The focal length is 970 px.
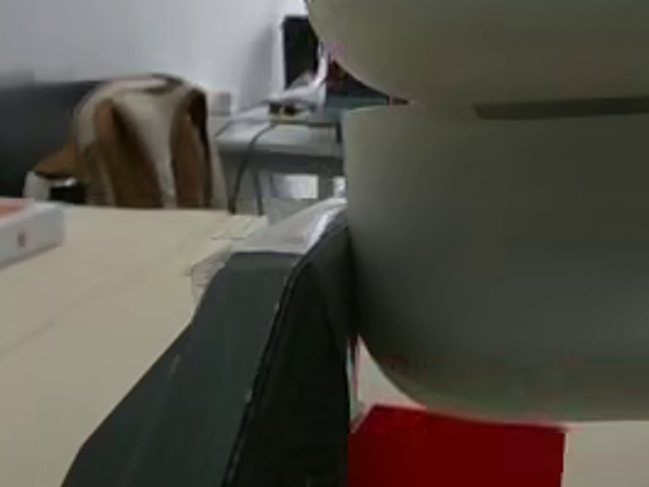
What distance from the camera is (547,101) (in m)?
0.08

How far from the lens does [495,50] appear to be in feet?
0.25

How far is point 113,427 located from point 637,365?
4.4 centimetres

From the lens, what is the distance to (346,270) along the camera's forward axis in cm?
9.6

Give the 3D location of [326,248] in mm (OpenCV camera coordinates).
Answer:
(0, 0, 92)

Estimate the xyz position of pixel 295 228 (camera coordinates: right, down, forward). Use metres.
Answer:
(-0.003, -0.001, 0.095)

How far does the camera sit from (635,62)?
7.4cm

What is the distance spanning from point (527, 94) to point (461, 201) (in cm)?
1.3

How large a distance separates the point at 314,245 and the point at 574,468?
0.33 m

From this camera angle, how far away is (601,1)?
72 millimetres

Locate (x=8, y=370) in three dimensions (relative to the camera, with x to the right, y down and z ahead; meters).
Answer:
(-0.153, 0.062, 0.519)

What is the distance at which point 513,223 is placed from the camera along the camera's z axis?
8.6 cm

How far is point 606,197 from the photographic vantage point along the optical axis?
0.08 metres

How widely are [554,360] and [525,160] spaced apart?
18 millimetres

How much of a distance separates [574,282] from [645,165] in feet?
0.04

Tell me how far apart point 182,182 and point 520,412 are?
113.7cm

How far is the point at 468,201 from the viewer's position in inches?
3.43

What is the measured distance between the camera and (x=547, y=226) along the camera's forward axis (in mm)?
85
